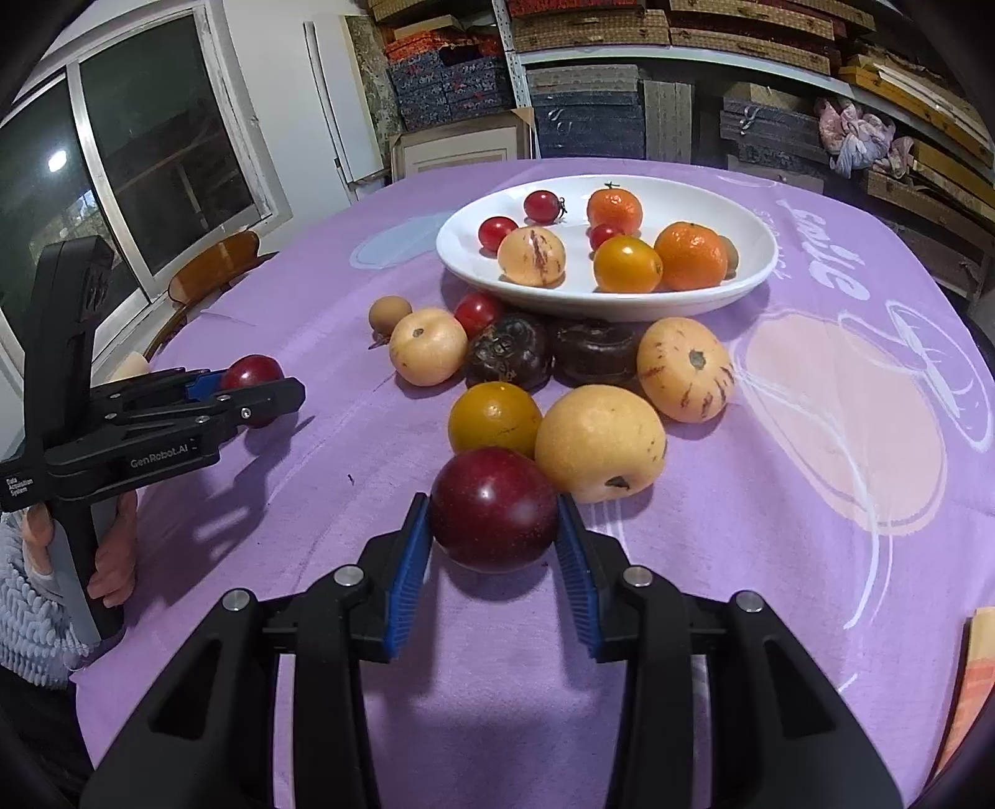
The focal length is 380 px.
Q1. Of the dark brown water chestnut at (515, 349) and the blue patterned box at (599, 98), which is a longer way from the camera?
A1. Looks like the blue patterned box.

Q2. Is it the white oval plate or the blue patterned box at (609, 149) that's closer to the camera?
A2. Pretty sure it's the white oval plate.

